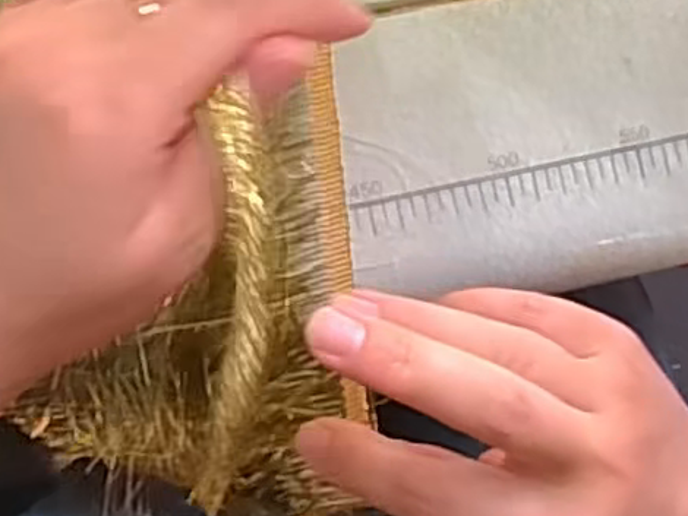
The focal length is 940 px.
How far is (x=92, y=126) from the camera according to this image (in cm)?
21.2

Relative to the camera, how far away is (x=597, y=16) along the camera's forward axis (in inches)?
13.37

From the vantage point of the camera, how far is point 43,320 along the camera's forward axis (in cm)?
23.6

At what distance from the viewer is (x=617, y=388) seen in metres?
0.26

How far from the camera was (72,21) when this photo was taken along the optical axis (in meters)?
0.22

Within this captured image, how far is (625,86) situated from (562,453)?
15.9cm

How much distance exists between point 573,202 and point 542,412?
123 millimetres

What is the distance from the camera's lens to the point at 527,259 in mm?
340

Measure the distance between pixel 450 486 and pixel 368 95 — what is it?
147mm

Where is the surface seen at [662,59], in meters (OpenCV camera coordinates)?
(0.120, -0.075, 0.339)

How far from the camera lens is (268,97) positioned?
233mm

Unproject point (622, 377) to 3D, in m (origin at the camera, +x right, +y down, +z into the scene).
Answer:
(0.081, 0.035, 0.265)

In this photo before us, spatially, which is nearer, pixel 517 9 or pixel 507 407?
pixel 507 407

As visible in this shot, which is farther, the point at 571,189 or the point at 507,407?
the point at 571,189

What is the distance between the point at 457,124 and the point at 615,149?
59 millimetres

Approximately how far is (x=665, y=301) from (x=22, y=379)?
2.907 feet

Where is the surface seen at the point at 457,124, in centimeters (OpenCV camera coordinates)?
(4.2, -4.8, 34.0)

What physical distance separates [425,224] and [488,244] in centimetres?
2.4

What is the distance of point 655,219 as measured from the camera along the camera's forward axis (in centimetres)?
33.9

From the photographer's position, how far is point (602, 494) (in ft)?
0.82
